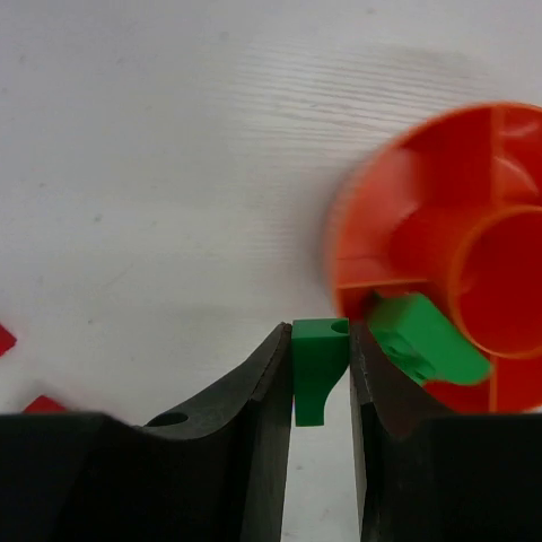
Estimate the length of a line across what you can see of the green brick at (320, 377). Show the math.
Physical size ~ 3.6 cm
Opposite edges: (320, 318), (320, 425)
Apparent size = 425 - 318 = 107 px
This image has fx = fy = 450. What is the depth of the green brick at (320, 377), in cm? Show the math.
Depth = focal length * physical size / apparent size = 450 * 3.6 / 107 = 15.1 cm
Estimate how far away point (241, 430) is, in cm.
7.0
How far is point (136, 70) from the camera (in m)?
0.251
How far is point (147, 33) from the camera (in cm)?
24.8
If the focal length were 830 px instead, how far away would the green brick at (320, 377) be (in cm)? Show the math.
Depth = focal length * physical size / apparent size = 830 * 3.6 / 107 = 27.9 cm
